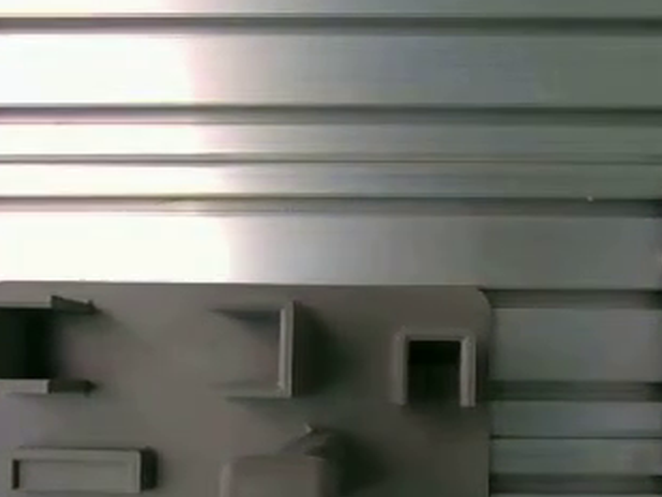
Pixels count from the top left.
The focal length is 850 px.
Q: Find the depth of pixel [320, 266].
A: 14.6 in or so.
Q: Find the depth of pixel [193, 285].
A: 14.5 in or so.
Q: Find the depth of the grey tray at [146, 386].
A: 14.3 in or so.
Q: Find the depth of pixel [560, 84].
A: 14.7 in or so.
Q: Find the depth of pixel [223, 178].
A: 15.0 in or so.
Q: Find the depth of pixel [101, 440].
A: 14.3 in or so.
